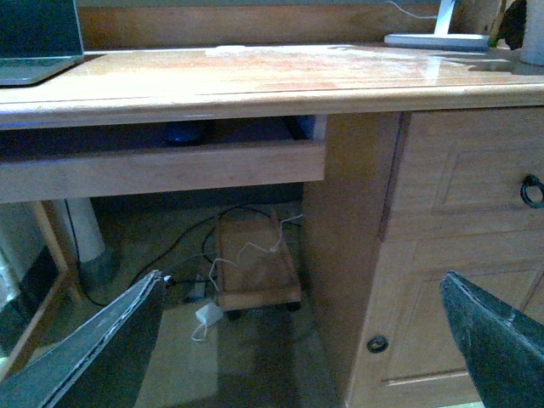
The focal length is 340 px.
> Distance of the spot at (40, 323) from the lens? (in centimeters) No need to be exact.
103 cm
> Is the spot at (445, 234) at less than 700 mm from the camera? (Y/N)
Y
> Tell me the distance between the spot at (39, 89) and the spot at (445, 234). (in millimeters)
577 mm
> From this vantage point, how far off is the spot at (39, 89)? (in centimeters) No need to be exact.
39 cm
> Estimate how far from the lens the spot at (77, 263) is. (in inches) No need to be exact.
47 in
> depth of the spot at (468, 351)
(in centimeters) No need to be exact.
9 cm
